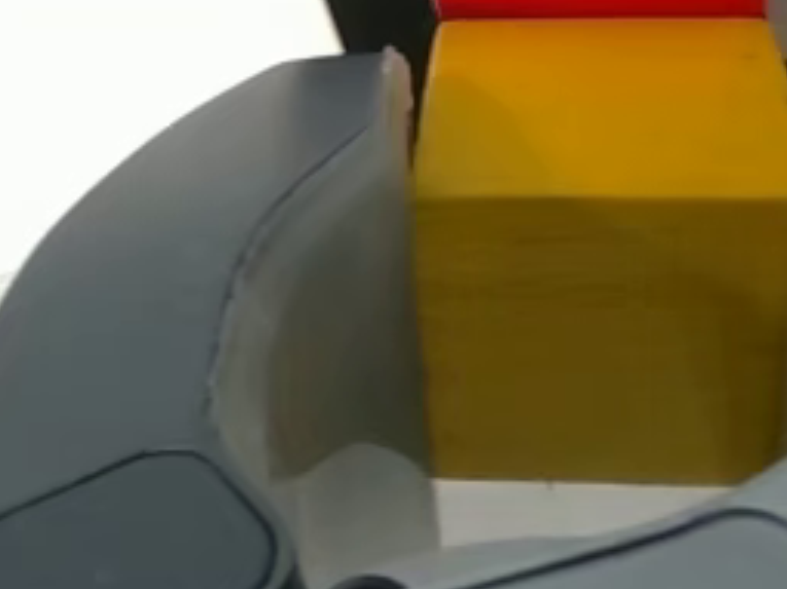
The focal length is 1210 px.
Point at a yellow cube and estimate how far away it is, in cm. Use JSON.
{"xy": [612, 168], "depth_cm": 11.8}
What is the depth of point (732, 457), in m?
0.125
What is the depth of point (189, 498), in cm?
7.2
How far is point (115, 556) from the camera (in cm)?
6.9
